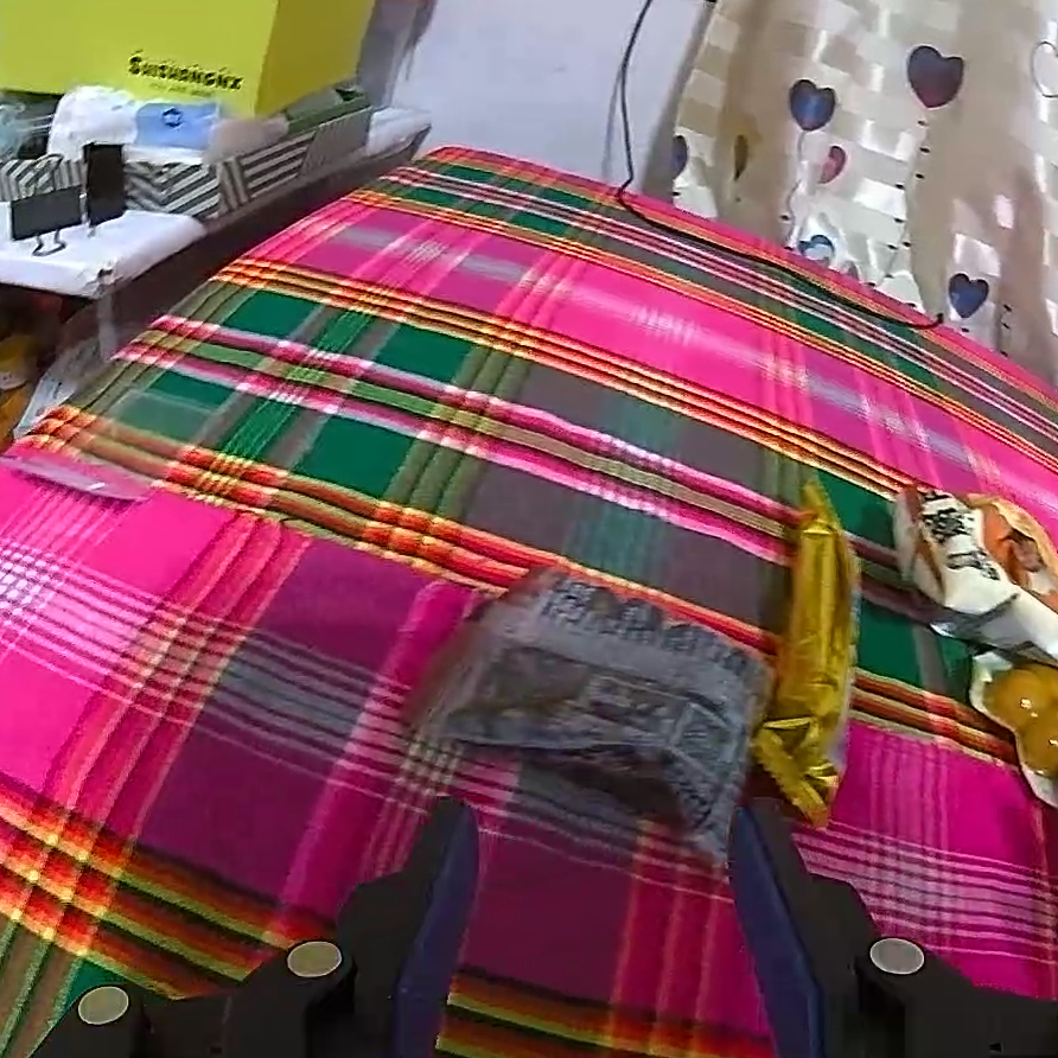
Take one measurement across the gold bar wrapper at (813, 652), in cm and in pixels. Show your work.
Physical size ≈ 2.3 cm
Edge pixels: (779, 646), (855, 661)
Size in the image = √((855 - 779)² + (661 - 646)²) = 77 px
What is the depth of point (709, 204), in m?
0.601
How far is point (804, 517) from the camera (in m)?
0.259
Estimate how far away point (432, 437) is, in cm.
25.1
